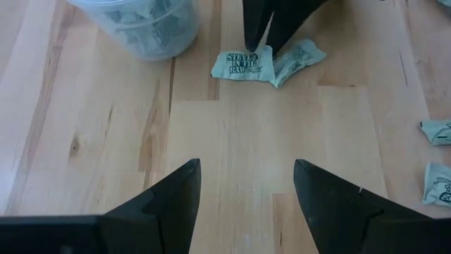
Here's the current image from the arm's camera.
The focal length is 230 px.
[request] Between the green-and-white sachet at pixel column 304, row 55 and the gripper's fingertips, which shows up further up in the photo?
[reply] In the photo, the green-and-white sachet at pixel column 304, row 55 appears further up.
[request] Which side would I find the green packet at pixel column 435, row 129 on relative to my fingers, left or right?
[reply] Right, no doubt.
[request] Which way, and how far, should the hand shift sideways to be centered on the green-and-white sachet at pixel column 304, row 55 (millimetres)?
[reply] That's 61 mm right.
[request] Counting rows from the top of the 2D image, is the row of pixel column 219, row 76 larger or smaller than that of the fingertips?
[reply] The row number is smaller for pixel column 219, row 76.
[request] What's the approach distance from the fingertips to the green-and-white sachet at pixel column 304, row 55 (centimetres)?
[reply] 12.5 cm or so.
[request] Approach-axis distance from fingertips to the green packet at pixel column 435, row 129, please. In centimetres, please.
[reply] Roughly 7.4 cm.
